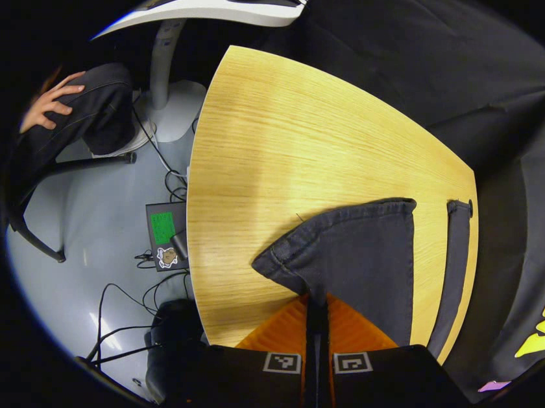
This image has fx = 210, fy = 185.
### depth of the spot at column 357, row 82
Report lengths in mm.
I'd say 610 mm.

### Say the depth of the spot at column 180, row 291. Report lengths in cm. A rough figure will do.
Somewhere near 78 cm.

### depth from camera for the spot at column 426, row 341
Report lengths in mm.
Approximately 243 mm.

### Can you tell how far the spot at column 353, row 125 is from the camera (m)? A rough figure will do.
About 0.19 m.

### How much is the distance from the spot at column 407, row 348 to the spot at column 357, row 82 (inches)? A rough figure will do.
Best guess: 33 in.

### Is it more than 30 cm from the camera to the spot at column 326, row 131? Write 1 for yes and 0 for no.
0

